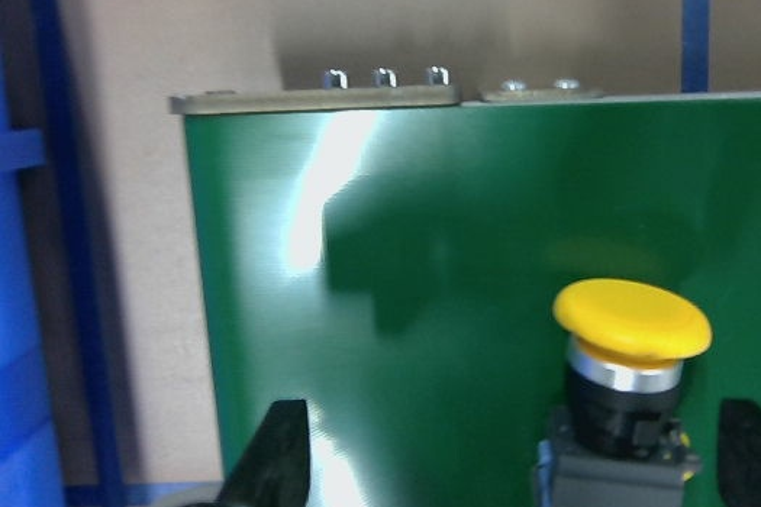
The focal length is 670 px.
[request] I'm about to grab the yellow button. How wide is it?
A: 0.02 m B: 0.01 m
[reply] A
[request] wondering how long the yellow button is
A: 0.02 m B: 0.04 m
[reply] B
